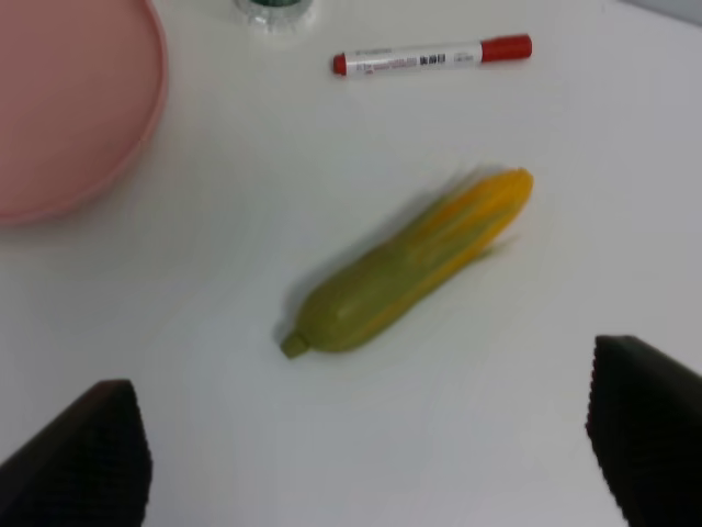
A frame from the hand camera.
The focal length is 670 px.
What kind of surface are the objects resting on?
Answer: A plain white surface
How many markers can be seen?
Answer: Just one
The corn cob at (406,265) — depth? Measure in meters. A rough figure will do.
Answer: 0.42
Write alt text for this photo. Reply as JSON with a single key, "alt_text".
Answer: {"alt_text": "A toy corn cob in a green husk lies on a white surface between two dark gripper fingers, with a marker and part of a pink round object nearby."}
